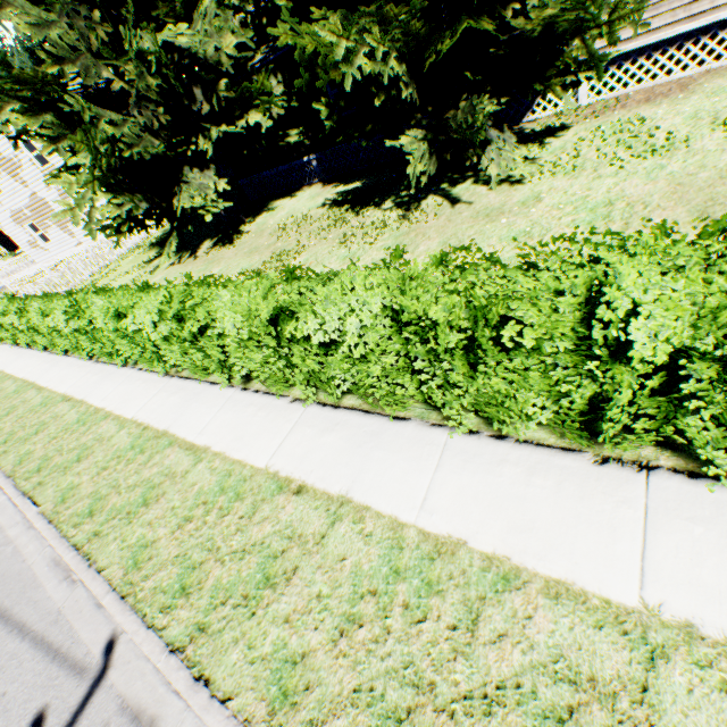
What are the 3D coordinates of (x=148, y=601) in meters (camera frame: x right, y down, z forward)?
(-2.39, 2.65, 4.04)

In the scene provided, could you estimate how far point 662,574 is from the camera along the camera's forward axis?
2.61m

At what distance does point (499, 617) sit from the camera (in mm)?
2779

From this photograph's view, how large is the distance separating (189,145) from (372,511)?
1350 cm

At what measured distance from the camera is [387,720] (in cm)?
260

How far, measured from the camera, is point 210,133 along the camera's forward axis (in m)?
11.6

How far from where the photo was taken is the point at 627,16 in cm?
574

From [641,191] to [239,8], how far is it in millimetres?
14590

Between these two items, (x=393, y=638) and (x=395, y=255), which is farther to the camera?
(x=395, y=255)

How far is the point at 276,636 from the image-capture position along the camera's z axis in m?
3.28

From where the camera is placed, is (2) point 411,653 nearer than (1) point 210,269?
Yes

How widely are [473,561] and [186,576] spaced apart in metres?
3.16

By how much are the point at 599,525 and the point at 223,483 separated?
4.30 meters

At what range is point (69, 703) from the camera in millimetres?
3674

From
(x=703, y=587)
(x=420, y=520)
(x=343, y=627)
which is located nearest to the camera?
(x=703, y=587)

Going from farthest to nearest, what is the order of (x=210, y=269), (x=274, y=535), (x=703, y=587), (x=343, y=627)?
(x=210, y=269) > (x=274, y=535) > (x=343, y=627) > (x=703, y=587)

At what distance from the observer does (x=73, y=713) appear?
141 inches

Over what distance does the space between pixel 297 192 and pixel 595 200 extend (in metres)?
13.1

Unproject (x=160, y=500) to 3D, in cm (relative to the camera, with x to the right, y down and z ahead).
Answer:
(-287, 194, 514)

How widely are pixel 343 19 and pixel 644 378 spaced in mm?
8750

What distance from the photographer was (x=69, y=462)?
22.4 ft

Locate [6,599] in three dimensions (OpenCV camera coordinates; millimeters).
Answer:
(-4975, 3283, 5062)
